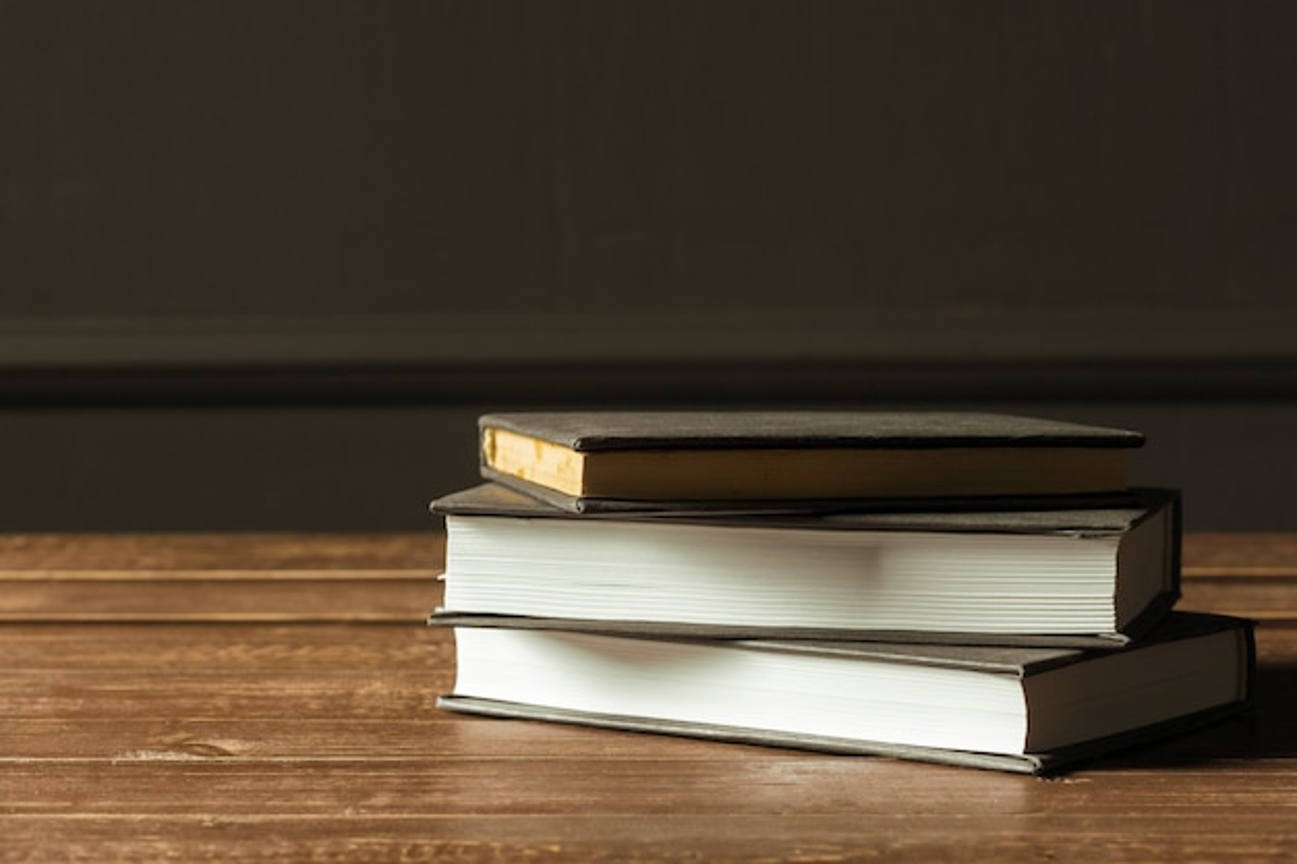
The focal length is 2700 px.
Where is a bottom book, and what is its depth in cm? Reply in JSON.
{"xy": [867, 688], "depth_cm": 79.1}
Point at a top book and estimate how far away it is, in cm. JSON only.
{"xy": [796, 454], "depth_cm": 80.4}
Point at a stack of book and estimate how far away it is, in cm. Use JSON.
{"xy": [833, 587], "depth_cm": 80.9}
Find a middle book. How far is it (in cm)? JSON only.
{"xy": [819, 570], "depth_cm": 80.8}
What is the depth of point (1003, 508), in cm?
81.4
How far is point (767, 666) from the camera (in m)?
0.806
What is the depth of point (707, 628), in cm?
81.4
